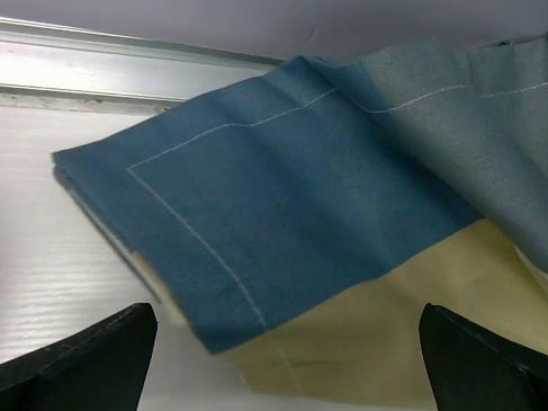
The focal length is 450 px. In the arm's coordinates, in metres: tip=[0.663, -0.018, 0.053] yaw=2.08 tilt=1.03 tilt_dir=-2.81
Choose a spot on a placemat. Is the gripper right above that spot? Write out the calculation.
Placemat: pixel (356, 241)
Where the gripper would land: (254, 313)
Offset right in the image ~ 0.050 m
Offset up in the image ~ 0.034 m
Image right, in the arm's axes = (cos(yaw), sin(yaw)) = (cos(2.08), sin(2.08)) = (-0.487, 0.873)
Image up, in the arm's axes = (-sin(yaw), cos(yaw)) = (-0.873, -0.487)
Move = offset right * image right + offset up * image up = 0.050 * (-0.487, 0.873) + 0.034 * (-0.873, -0.487) = (-0.054, 0.027) m
New position = tip + move = (0.663, -0.018) + (-0.054, 0.027) = (0.609, 0.009) m
Length of the move = sqrt((-0.054)**2 + 0.027**2) = 0.060 m
Lined up (within 0.02 m)? 0.060 >= 0.02, so no
